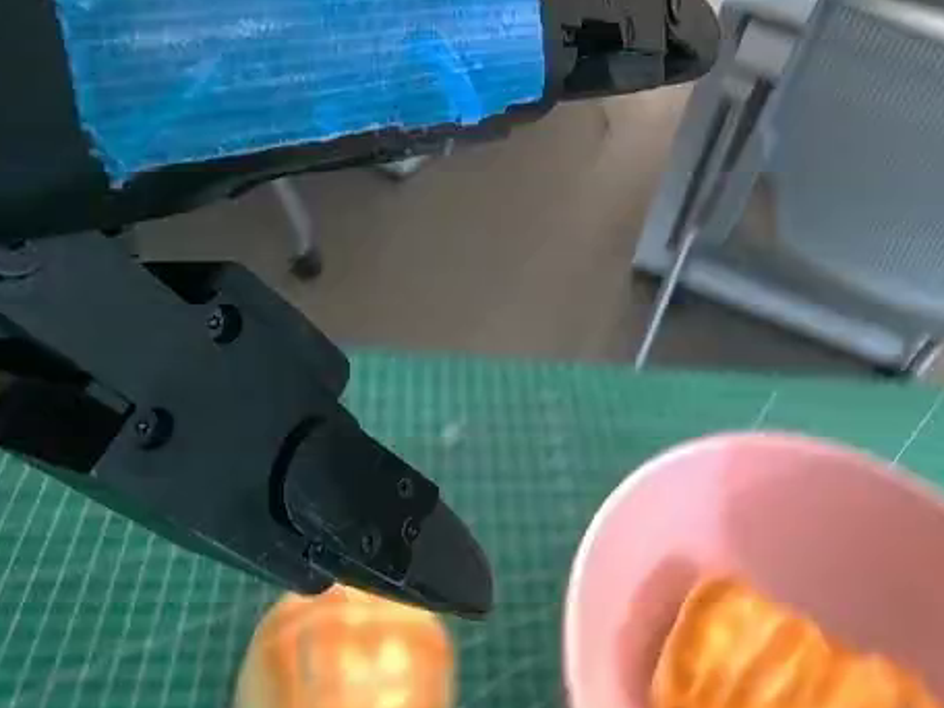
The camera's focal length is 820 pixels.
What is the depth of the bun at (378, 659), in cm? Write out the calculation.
Real size ≈ 7.0 cm
Opposite edges: (245, 659), (454, 659)
Size in pixels = 454 - 245 = 209 px
Depth = focal length · real size / size in pixels = 820 · 7.0 / 209 = 27.5 cm
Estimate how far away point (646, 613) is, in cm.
31.8
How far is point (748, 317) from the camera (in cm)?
144.0
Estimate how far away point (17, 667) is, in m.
0.284
